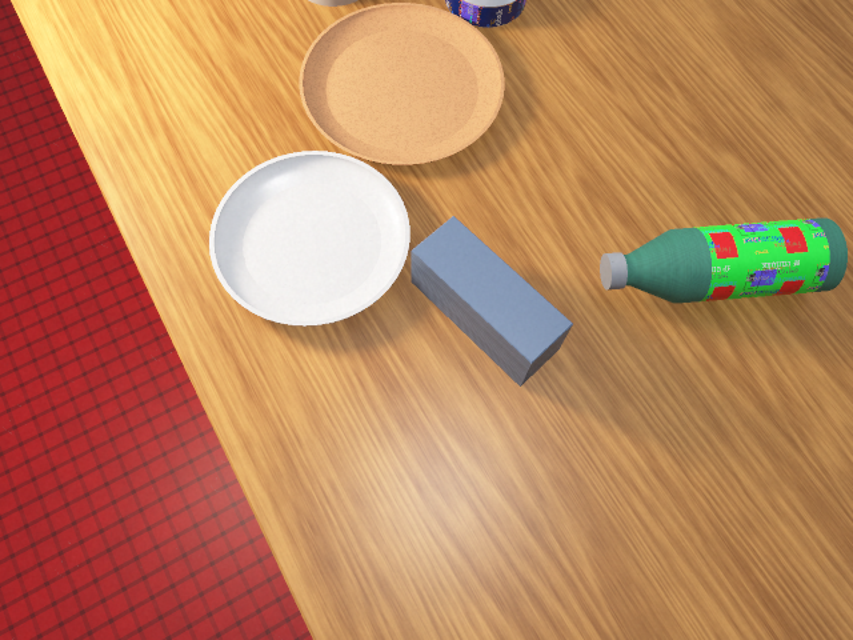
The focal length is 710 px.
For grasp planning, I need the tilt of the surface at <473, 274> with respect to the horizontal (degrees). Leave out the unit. 0
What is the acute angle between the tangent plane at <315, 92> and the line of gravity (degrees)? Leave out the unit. 65
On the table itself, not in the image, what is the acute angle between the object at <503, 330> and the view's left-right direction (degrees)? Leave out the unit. 46
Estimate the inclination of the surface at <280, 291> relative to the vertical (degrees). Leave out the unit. 89
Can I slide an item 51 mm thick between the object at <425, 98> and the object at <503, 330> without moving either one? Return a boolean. true
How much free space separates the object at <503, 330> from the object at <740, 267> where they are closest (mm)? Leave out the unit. 57
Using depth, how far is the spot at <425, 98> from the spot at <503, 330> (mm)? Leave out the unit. 275
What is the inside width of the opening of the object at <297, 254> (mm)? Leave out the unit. 162
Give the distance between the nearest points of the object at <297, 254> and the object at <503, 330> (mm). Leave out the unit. 8
